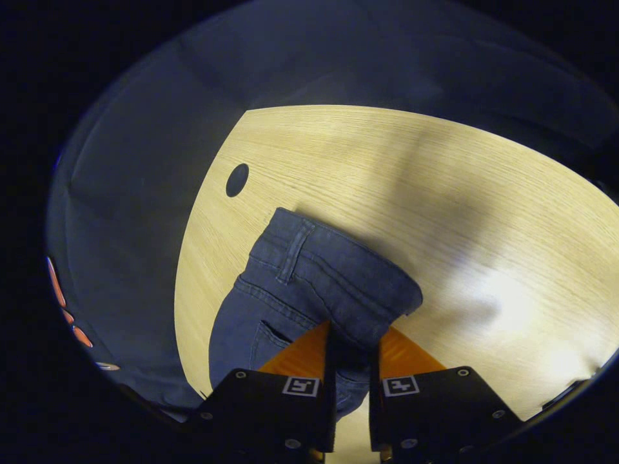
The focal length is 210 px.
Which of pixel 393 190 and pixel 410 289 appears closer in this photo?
pixel 410 289

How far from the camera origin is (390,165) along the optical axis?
153 millimetres

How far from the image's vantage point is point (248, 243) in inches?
9.42

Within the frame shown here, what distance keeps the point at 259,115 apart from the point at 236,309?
0.353 metres

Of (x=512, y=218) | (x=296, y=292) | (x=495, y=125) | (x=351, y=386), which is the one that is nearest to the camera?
(x=512, y=218)

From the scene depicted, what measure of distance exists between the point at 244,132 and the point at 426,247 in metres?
0.359

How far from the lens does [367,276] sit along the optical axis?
133mm

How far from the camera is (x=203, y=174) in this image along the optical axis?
36.5 cm

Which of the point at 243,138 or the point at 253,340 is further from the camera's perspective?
the point at 243,138

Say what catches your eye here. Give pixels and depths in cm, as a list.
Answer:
- jeans (314,283): 15.6 cm
- wooden table (450,212): 11.9 cm
- waist (328,248): 15.7 cm
- back pocket (269,338): 16.5 cm

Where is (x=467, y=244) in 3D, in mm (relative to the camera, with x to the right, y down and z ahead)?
(106, 9, 108)

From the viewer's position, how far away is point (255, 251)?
0.205 metres

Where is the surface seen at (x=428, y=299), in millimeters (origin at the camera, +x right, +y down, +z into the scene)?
(81, 54, 118)

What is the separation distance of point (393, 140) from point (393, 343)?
0.598 ft

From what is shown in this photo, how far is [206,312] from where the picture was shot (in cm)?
29.7

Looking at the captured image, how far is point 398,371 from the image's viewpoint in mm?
68

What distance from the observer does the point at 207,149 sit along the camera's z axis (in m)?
0.343

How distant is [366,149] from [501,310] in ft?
0.623
